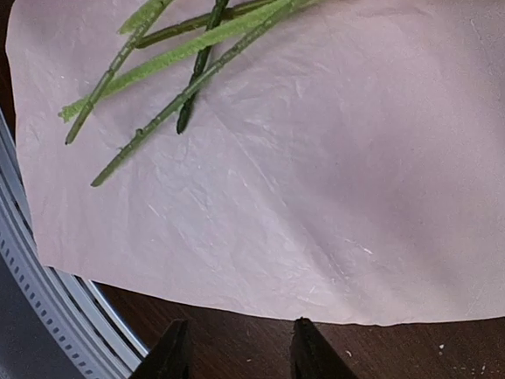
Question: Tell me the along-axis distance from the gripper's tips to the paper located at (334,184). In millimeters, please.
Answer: Approx. 66 mm

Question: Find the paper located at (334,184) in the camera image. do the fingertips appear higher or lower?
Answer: Lower

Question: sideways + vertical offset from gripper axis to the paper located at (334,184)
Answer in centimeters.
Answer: Right: 4.7 cm; up: 2.5 cm

